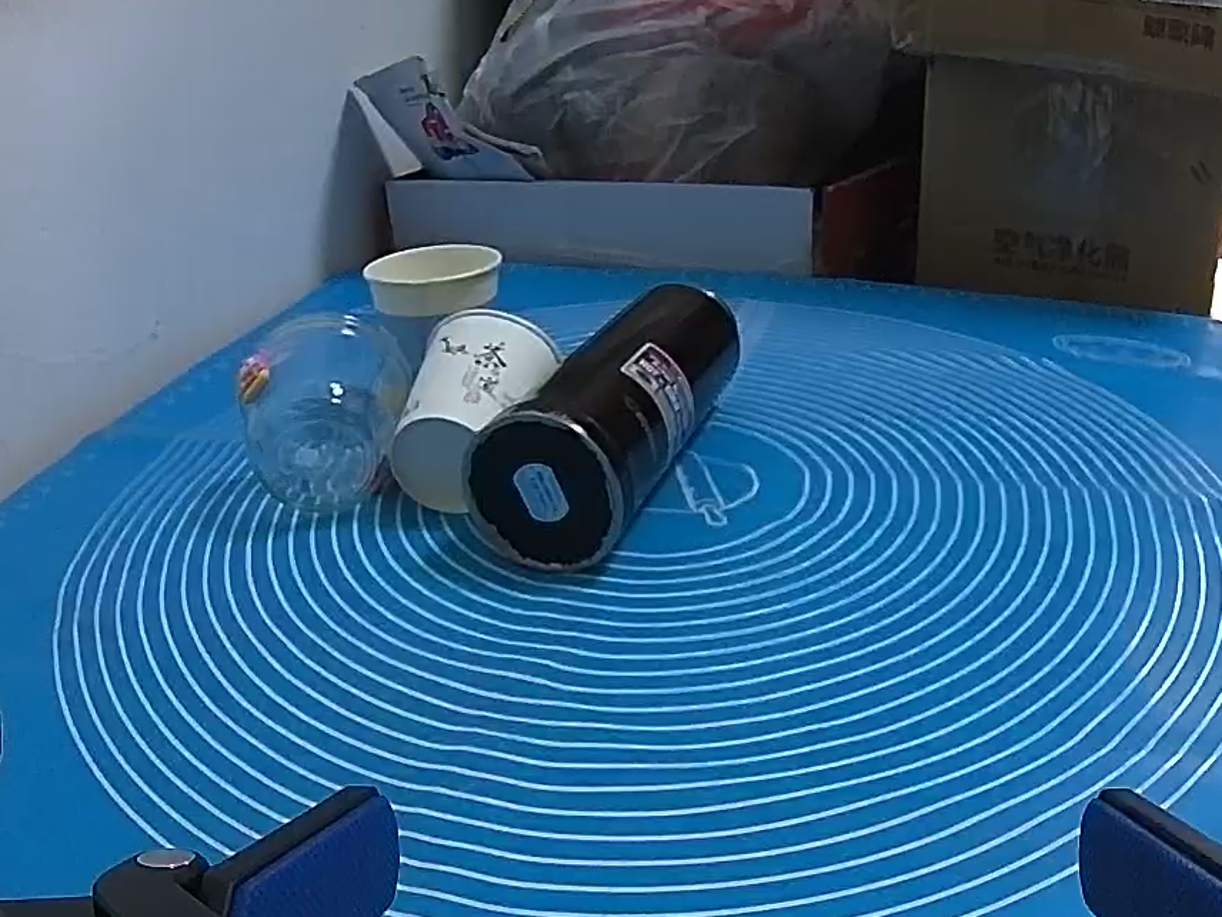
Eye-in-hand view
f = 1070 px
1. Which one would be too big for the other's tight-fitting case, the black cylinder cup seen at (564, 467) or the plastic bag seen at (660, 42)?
the plastic bag
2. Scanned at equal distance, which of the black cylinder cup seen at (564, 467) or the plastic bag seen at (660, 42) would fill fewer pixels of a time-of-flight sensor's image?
the black cylinder cup
